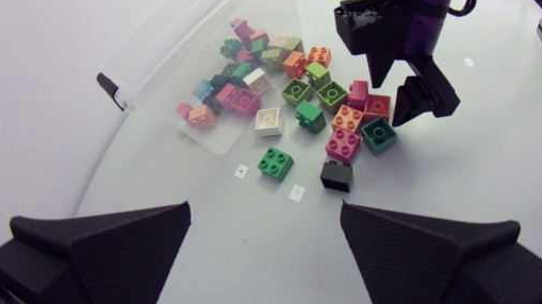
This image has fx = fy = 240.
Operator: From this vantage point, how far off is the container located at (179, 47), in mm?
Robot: Depth: 194 mm.
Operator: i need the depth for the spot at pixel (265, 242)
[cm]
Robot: I'd estimate 26.8 cm.
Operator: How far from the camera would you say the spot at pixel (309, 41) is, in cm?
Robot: About 39.6 cm from the camera.
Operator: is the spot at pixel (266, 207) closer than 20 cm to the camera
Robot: No.
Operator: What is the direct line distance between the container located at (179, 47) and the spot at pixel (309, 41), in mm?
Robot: They're about 272 mm apart.
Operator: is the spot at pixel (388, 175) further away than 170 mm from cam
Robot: Yes.
